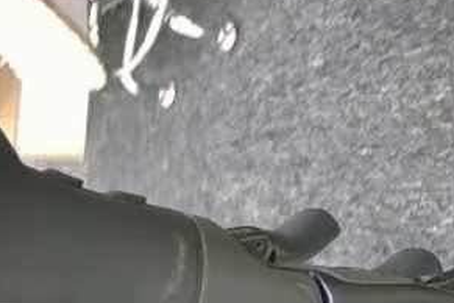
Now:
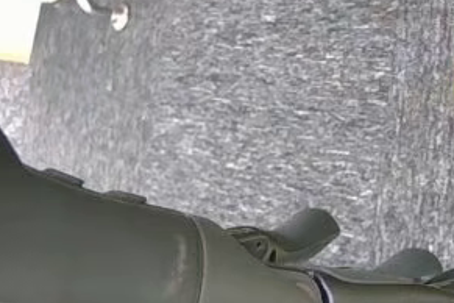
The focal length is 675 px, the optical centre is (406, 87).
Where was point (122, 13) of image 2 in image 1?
[169, 88]
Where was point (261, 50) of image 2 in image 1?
[313, 97]
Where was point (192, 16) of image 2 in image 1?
[239, 77]
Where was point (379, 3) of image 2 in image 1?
[428, 25]
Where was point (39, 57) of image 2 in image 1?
[93, 148]
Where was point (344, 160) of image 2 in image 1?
[417, 192]
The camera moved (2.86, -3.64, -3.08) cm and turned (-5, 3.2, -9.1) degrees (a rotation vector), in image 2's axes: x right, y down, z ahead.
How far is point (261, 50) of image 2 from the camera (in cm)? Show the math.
Match in image 1: (313, 97)
Lens distortion: small
Without the rotation = (313, 97) rotated by (5, -3.2, 9.1) degrees = (278, 20)
Shift in y = 20 - 50 = -30 px
Pixels from centre = 20 - 87 = -67 px
Depth = (focal length · move down - pixels from centre · move ahead) / shift = (675 · (-3.64) - (-67) · (-3.08)) / (-30) = (-2457 - 206.36) / (-30) = -2663.36 / (-30) = 88.8 cm
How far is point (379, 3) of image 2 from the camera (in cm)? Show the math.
Match in image 1: (428, 25)
Lens distortion: small
Without the rotation = (428, 25) rotated by (5, -3.2, 9.1) degrees = (405, -33)
Shift in y = -33 - 3 = -36 px
Pixels from centre = -33 - 87 = -120 px
Depth = (focal length · move down - pixels from centre · move ahead) / shift = (675 · (-3.64) - (-120) · (-3.08)) / (-36) = (-2457 - 369.6) / (-36) = -2826.6 / (-36) = 78.5 cm
